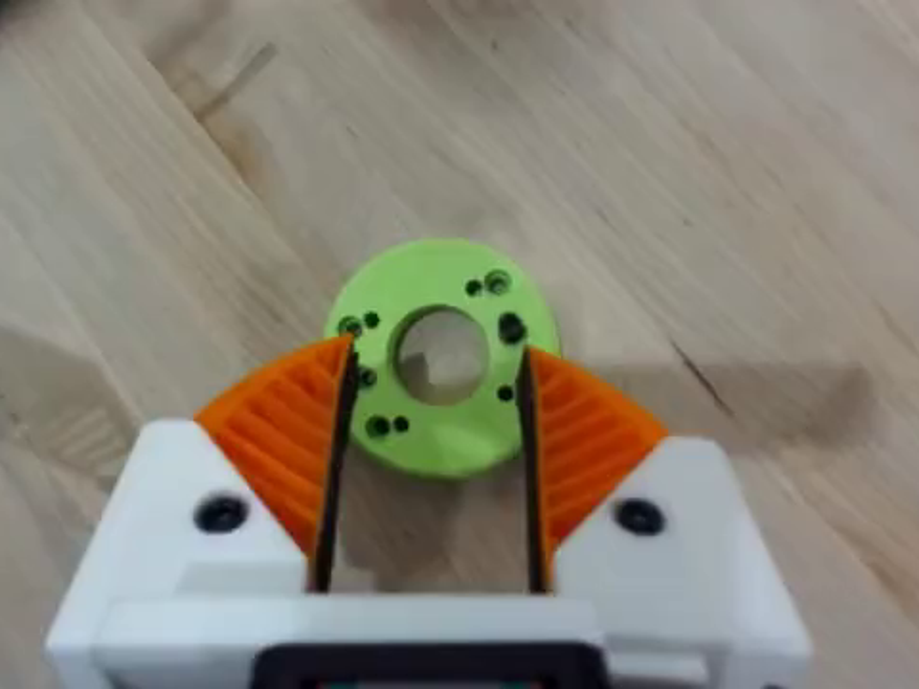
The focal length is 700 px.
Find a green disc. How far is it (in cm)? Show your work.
Pixel: (448, 441)
Endpoints: (418, 242), (477, 472)
Size in pixels = sqrt((477 - 418)^2 + (472 - 242)^2) = 237 px
Actual size ≈ 8.8 cm
Distance from the camera = focal length * actual size / size in pixels = 700 * 8.8 / 237 = 26.0 cm
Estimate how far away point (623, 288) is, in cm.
27.4
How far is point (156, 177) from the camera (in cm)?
30.4
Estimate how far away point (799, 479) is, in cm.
25.6
